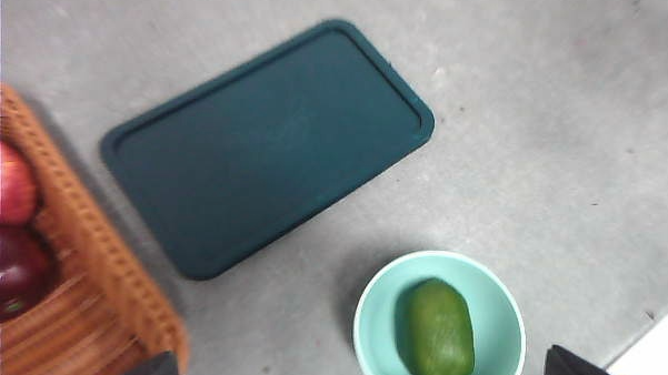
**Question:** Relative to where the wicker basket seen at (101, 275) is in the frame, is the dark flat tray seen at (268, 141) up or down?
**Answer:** Up.

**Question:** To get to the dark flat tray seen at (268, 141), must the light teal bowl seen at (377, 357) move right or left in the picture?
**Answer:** Left.

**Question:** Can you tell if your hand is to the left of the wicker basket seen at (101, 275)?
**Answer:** No.

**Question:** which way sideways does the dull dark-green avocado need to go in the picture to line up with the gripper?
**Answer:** Left.

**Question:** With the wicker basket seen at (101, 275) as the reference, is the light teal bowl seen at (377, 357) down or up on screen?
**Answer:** Down.

